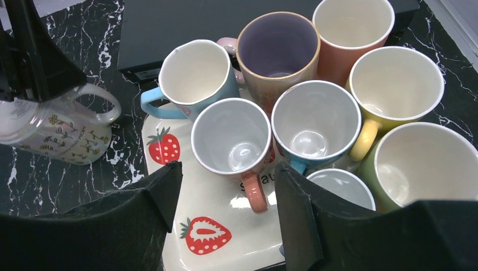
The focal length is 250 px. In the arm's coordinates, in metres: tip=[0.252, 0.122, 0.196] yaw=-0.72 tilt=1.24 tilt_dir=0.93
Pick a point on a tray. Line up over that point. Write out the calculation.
Tray: pixel (241, 232)
Spot straight below the gripper: (253, 191)
Gap right in the image ≈ -0.029 m
Gap up in the image ≈ -0.039 m
Image right, in the arm's axes = (cos(yaw), sin(yaw)) = (cos(-0.72), sin(-0.72)) = (0.752, -0.659)
Image up, in the arm's axes = (-sin(yaw), cos(yaw)) = (0.659, 0.752)
Move = gap right * image right + gap up * image up = -0.029 * (0.752, -0.659) + (-0.039) * (0.659, 0.752) = (-0.048, -0.010) m
New position = tip + move = (0.252, 0.122) + (-0.048, -0.010) = (0.204, 0.112) m
Length of the move = sqrt((-0.048)^2 + (-0.010)^2) = 0.049 m
Lined up before the move (within 0.02 m)? 0.049 >= 0.02, so no
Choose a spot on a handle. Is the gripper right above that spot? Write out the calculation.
Handle: pixel (168, 114)
Spot straight below the gripper: (253, 191)
Gap right in the image ≈ -0.111 m
Gap up in the image ≈ 0.105 m
Image right, in the arm's axes = (cos(yaw), sin(yaw)) = (cos(-0.72), sin(-0.72)) = (0.752, -0.659)
Image up, in the arm's axes = (-sin(yaw), cos(yaw)) = (0.659, 0.752)
Move = gap right * image right + gap up * image up = -0.111 * (0.752, -0.659) + 0.105 * (0.659, 0.752) = (-0.014, 0.152) m
New position = tip + move = (0.252, 0.122) + (-0.014, 0.152) = (0.238, 0.274) m
Length of the move = sqrt((-0.014)^2 + 0.152^2) = 0.153 m
Lined up (within 0.02 m)? 0.153 >= 0.02, so no
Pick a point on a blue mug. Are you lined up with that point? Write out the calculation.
Blue mug: pixel (315, 122)
Spot straight below the gripper: (253, 191)
Gap right in the image ≈ 0.075 m
Gap up in the image ≈ 0.089 m
Image right, in the arm's axes = (cos(yaw), sin(yaw)) = (cos(-0.72), sin(-0.72)) = (0.752, -0.659)
Image up, in the arm's axes = (-sin(yaw), cos(yaw)) = (0.659, 0.752)
Move = gap right * image right + gap up * image up = 0.075 * (0.752, -0.659) + 0.089 * (0.659, 0.752) = (0.115, 0.018) m
New position = tip + move = (0.252, 0.122) + (0.115, 0.018) = (0.367, 0.140) m
Length of the move = sqrt(0.115^2 + 0.018^2) = 0.116 m
Lined up (within 0.02 m)? 0.116 >= 0.02, so no
